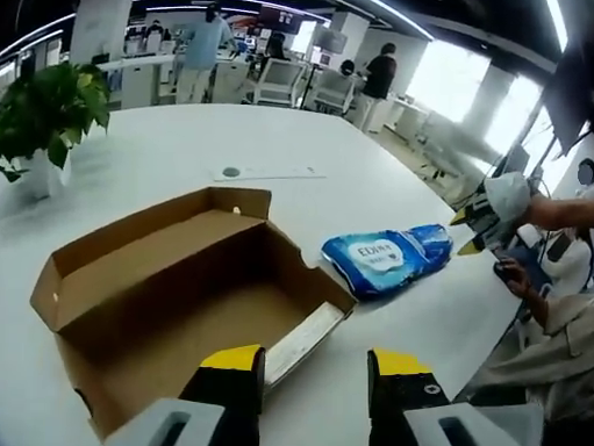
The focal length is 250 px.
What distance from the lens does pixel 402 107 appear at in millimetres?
3645

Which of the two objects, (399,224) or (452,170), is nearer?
(399,224)

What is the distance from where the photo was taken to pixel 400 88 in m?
3.969

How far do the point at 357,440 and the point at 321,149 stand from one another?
29.58 inches

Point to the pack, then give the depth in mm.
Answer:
(387,259), 379 mm

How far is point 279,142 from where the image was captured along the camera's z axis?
722 mm

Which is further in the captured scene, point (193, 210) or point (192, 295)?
point (193, 210)

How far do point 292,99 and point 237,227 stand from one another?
2.504m

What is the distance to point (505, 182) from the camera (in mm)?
261

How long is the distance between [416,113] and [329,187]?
3.960 m

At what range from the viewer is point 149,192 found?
423 mm

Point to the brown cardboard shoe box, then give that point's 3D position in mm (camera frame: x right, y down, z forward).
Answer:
[183, 295], at (-138, 84, 261)

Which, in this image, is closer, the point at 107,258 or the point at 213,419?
the point at 213,419

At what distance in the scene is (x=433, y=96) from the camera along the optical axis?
355.7cm

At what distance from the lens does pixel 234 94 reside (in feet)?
8.404

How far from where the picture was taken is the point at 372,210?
0.560 meters

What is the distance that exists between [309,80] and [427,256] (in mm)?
3430

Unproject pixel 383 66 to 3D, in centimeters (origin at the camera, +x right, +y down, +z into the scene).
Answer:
(103.3, -199.9, 249.7)

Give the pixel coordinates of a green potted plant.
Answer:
(40, 120)

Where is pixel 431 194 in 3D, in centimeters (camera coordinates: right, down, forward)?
(46.2, -10.4, 75.0)
